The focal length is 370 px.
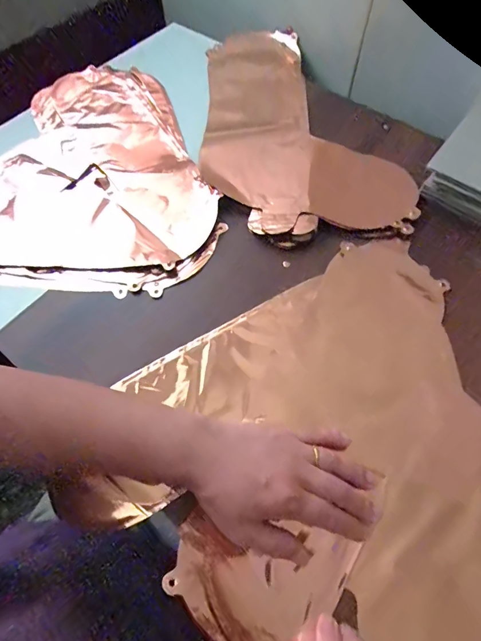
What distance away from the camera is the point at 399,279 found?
1.322 feet

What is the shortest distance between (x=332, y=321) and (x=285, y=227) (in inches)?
4.72

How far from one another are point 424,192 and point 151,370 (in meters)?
0.382

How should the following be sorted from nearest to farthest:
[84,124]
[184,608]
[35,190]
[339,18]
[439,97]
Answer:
[184,608]
[35,190]
[84,124]
[339,18]
[439,97]

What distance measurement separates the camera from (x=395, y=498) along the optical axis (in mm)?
310

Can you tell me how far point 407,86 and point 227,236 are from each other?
2.031 feet

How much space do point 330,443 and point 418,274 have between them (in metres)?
0.218

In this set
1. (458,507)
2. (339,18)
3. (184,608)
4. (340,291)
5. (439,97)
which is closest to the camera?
(184,608)

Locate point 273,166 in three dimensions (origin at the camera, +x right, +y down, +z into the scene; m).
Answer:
(0.042, -0.198, 0.474)

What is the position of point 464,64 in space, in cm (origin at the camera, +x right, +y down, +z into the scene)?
(43.7, -50.0, 72.0)

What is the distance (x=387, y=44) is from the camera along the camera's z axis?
0.717 meters

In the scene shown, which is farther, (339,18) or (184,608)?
(339,18)

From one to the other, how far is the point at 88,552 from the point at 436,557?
260mm

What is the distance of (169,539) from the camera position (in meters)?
0.274

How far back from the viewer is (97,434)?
0.891ft

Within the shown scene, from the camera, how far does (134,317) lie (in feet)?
1.316

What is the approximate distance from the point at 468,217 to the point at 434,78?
49.6 centimetres

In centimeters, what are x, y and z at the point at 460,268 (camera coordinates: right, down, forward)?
(24.6, -5.8, 41.3)

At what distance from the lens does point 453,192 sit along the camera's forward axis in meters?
0.445

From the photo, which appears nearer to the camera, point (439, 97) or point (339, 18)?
point (339, 18)

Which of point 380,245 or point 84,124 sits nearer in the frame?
point 380,245

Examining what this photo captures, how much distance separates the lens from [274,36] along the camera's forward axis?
62.3 centimetres

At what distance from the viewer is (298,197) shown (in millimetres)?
463
